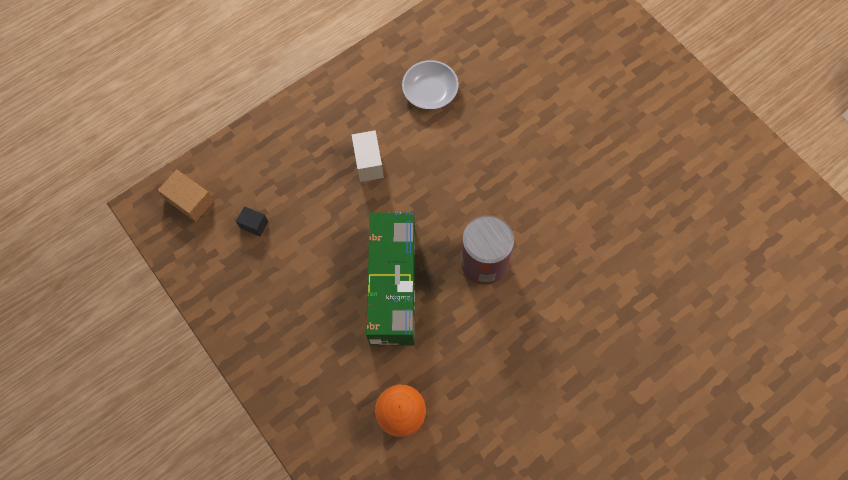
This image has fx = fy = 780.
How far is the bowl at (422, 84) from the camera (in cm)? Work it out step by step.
Real size ~ 9.5 cm
Opposite edges: (402, 84), (458, 84)
Apparent size = 458 - 402 = 56 px
Distance = focal length * real size / apparent size = 780 * 9.5 / 56 = 132.3 cm
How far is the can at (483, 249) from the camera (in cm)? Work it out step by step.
Real size ~ 6.8 cm
Opposite edges: (462, 247), (510, 253)
Apparent size = sqrt((510 - 462)**2 + (253 - 247)**2) = 48 px
Distance = focal length * real size / apparent size = 780 * 6.8 / 48 = 110.5 cm
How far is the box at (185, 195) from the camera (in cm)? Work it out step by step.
Real size ~ 7.6 cm
Opposite edges: (166, 181), (205, 209)
Apparent size = sqrt((205 - 166)**2 + (209 - 181)**2) = 48 px
Distance = focal length * real size / apparent size = 780 * 7.6 / 48 = 123.5 cm
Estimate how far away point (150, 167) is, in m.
2.242
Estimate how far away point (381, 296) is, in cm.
113.7
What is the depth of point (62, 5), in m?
2.447
